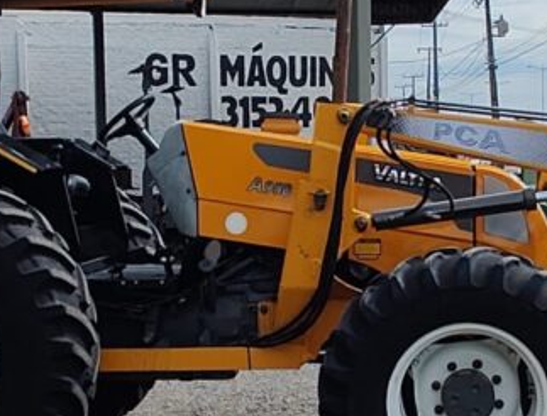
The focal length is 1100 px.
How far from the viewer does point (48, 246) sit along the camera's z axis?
4.14m

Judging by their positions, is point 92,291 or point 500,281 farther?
point 92,291

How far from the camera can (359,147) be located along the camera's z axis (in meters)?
4.53

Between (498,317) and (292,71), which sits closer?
(498,317)

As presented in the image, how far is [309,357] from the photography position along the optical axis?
4.56 meters

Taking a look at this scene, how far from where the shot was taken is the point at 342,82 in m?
5.08

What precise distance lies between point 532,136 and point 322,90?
12.6 meters

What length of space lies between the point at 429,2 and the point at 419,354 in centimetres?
1590

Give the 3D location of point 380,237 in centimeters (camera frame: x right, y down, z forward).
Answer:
(45, 12, 461)

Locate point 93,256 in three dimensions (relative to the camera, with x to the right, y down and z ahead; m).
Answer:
(-0.83, 0.22, 5.13)

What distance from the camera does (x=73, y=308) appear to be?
412 centimetres

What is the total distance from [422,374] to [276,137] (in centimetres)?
117

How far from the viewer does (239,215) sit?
4602mm

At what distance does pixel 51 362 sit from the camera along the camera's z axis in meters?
4.06

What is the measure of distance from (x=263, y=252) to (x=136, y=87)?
39.9 feet

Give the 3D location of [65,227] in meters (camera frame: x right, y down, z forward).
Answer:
(-0.88, 0.08, 4.72)

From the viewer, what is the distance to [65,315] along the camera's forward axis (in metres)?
4.09

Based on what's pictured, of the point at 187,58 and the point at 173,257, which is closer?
the point at 173,257

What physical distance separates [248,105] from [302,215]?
40.1 feet

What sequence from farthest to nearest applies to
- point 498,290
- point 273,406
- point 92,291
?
point 273,406, point 92,291, point 498,290

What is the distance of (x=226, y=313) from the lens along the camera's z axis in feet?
15.4

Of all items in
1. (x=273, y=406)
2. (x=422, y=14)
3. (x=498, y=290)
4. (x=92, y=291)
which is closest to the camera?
(x=498, y=290)

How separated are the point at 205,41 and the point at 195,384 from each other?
34.5 feet
